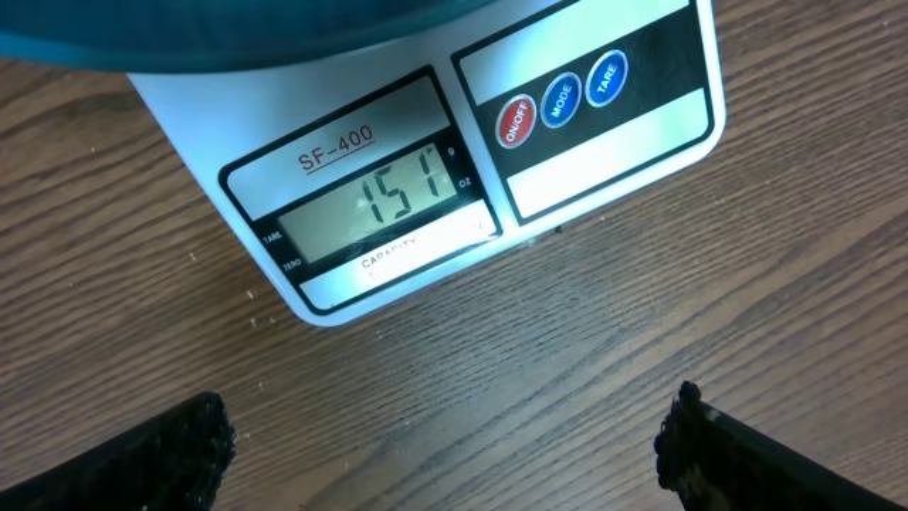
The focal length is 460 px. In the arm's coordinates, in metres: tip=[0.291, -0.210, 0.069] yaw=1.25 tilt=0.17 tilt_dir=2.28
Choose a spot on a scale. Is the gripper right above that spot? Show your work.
Scale: pixel (389, 158)
Going straight down, the gripper lands at: (434, 283)
Error right in the image ~ -0.015 m
Error up in the image ~ 0.047 m
Image right, in the arm's axes = (cos(yaw), sin(yaw)) = (cos(1.25), sin(1.25)) = (0.315, 0.949)
Image up, in the arm's axes = (-sin(yaw), cos(yaw)) = (-0.949, 0.315)
Move = error right * image right + error up * image up = -0.015 * (0.315, 0.949) + 0.047 * (-0.949, 0.315) = (-0.049, 0.001) m
New position = tip + move = (0.291, -0.210) + (-0.049, 0.001) = (0.242, -0.209) m
Distance to move = sqrt((-0.049)**2 + 0.001**2) = 0.049 m
Lined up (within 0.02 m)? 0.049 >= 0.02, so no
